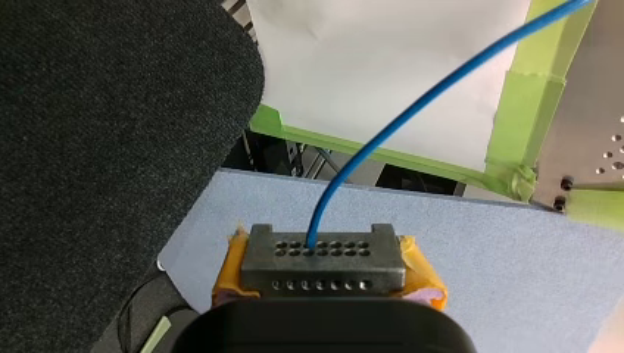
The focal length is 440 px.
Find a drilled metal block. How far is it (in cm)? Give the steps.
Pixel: (352, 266)
Endpoints: (243, 261), (402, 261)
Apparent span = 402 - 243 = 159 px
True span ≈ 4.0 cm
Distance = focal length × true span / apparent span = 440 × 4.0 / 159 = 11.1 cm
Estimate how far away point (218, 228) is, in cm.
62.3
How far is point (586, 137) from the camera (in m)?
0.37
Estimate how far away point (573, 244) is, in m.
0.46
